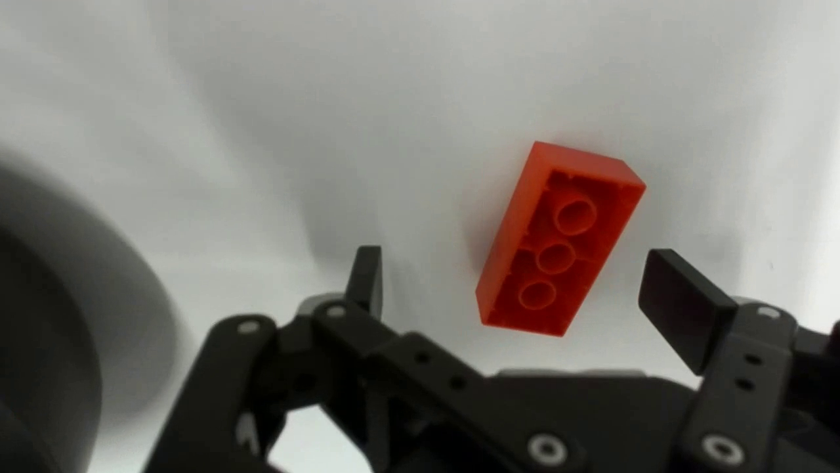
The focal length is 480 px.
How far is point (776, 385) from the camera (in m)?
0.084
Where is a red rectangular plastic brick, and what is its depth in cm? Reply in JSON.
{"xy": [579, 191], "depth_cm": 14.5}
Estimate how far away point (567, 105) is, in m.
0.152
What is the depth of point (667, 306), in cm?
14.5
